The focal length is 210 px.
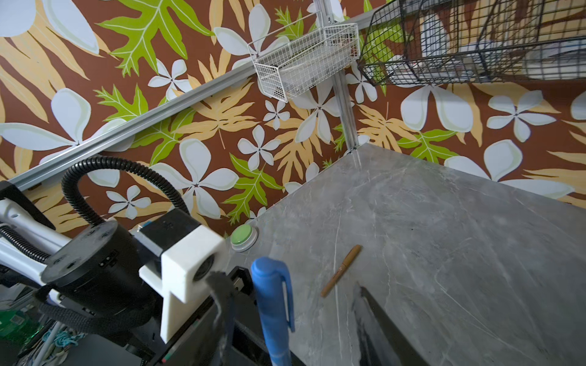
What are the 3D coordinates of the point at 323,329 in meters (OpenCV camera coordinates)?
(0.058, 0.262, 0.389)

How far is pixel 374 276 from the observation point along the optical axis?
1.401 ft

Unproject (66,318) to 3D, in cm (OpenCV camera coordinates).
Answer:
(-18.1, 10.2, 16.4)

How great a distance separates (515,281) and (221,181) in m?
0.715

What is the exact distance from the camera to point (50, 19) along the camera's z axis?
1.360ft

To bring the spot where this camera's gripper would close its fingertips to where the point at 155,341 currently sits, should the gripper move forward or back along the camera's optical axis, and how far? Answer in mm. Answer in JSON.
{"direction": "forward", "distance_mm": 83}

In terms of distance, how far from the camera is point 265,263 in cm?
9.3

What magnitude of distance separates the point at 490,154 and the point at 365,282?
0.401 meters

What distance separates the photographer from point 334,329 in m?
0.382

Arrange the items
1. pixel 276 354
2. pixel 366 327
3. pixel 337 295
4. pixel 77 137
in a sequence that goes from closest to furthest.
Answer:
pixel 366 327 < pixel 276 354 < pixel 337 295 < pixel 77 137

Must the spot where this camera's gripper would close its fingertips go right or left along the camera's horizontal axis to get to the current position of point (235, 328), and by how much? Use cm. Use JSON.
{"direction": "left", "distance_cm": 4.2}

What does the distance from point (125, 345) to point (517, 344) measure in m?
0.493

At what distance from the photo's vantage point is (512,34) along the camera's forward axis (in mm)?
338

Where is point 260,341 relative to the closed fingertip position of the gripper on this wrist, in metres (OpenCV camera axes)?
(-0.022, 0.056, 0.053)

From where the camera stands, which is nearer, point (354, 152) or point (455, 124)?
point (455, 124)

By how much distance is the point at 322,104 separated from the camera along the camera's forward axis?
775mm

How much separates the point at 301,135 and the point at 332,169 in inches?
6.61

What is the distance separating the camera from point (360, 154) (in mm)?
784

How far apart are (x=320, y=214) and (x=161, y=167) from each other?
48.1 cm

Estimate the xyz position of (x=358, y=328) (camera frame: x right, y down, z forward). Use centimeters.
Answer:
(2.8, 5.8, 8.6)

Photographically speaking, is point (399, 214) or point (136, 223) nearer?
point (399, 214)

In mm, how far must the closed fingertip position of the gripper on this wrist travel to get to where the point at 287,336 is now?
32

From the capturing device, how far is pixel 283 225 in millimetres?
647

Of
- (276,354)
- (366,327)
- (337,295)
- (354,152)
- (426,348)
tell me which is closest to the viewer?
(366,327)

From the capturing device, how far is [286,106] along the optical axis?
71.1 cm

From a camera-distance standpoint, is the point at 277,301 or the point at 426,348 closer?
the point at 277,301

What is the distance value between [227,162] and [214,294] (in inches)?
24.83
